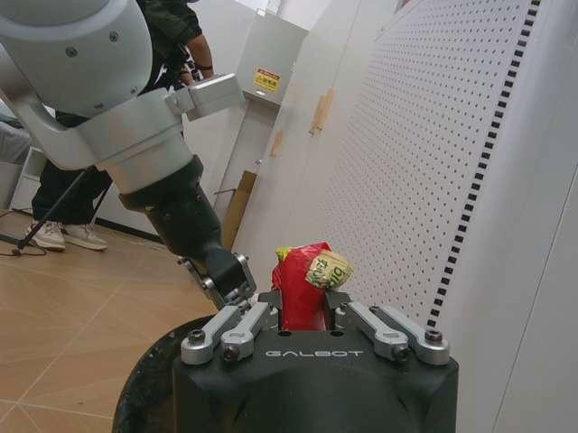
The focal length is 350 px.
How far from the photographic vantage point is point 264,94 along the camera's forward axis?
2.816m

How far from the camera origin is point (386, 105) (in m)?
0.760

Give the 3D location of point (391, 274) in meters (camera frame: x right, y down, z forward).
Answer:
(0.163, 0.087, 0.543)

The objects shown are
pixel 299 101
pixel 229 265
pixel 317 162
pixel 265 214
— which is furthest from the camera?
pixel 299 101

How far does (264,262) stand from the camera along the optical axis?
58.75 inches

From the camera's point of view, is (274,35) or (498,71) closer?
(498,71)

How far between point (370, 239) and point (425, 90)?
28.4 centimetres

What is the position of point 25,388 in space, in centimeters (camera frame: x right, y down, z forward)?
(-51.6, 33.9, 69.9)

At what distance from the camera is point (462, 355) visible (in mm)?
432

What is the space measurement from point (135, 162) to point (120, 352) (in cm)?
90.7

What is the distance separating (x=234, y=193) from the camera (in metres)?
2.680

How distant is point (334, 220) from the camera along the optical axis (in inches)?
32.32

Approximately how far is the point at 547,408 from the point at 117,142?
61.0 centimetres

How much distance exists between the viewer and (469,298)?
0.432 meters

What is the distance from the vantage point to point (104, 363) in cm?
88.3

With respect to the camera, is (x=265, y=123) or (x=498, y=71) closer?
(x=498, y=71)

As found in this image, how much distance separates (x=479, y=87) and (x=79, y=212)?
201.3 cm
